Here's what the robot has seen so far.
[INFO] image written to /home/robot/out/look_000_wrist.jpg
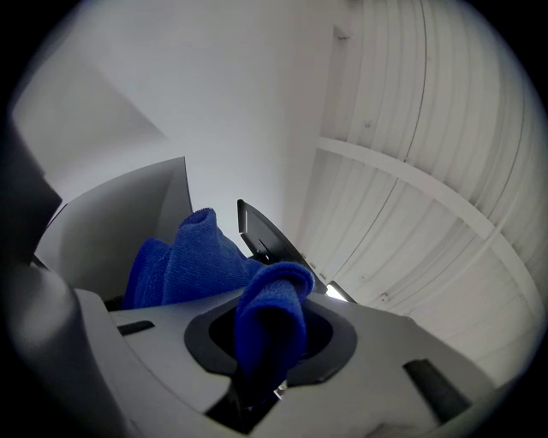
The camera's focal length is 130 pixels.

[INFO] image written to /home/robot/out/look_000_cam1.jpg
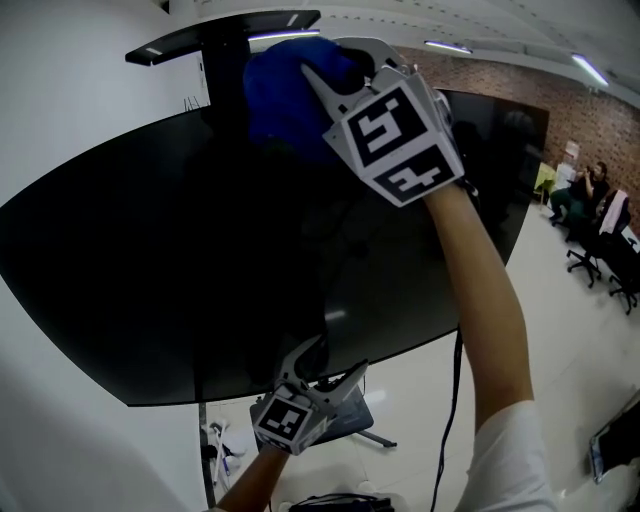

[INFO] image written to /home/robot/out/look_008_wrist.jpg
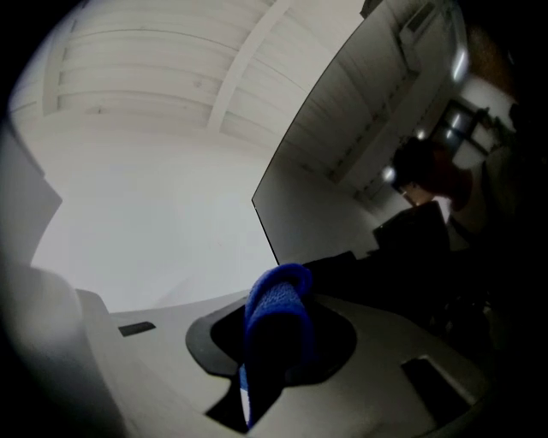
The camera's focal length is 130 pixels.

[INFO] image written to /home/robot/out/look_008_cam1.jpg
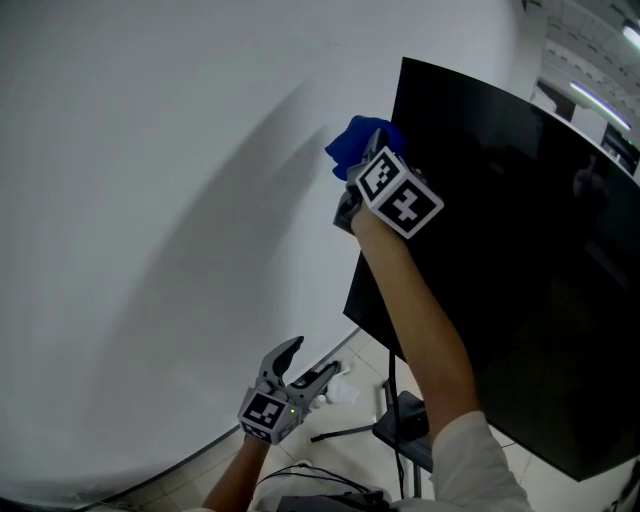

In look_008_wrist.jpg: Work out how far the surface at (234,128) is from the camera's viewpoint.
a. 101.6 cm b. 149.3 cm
a. 101.6 cm
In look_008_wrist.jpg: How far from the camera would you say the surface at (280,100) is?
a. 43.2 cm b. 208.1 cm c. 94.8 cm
c. 94.8 cm
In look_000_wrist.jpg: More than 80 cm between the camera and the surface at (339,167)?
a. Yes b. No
a. Yes
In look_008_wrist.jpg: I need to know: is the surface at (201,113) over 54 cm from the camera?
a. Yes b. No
a. Yes
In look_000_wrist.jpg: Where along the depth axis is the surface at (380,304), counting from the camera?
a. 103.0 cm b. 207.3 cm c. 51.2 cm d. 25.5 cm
a. 103.0 cm
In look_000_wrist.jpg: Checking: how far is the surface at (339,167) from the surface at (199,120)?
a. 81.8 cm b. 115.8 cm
b. 115.8 cm
